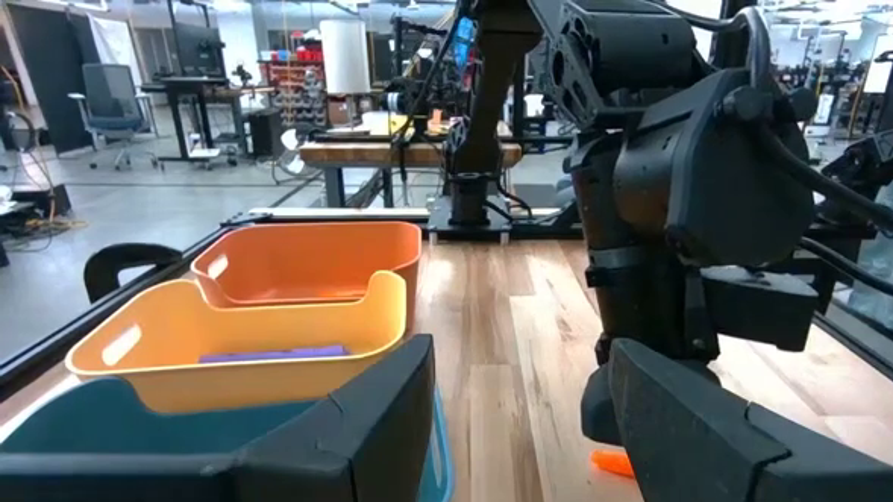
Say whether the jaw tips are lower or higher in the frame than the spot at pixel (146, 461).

higher

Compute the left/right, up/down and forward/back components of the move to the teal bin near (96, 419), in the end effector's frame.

238 millimetres left, 118 millimetres down, 138 millimetres forward

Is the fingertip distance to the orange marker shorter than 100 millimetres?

no

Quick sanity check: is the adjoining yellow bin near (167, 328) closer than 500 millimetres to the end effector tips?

yes

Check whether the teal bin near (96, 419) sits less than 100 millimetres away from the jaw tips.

no

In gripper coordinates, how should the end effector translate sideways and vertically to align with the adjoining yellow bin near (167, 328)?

266 millimetres left, 114 millimetres down

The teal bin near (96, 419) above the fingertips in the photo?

no

